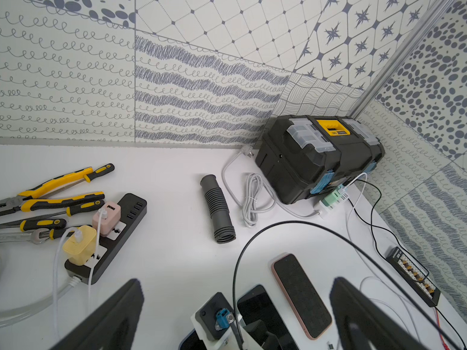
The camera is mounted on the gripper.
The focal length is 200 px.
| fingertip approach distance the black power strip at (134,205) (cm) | 28.2 |
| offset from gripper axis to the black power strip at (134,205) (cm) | left: 21.2 and down: 15.1 |
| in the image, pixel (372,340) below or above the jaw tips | below |
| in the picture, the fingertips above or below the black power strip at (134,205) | below |
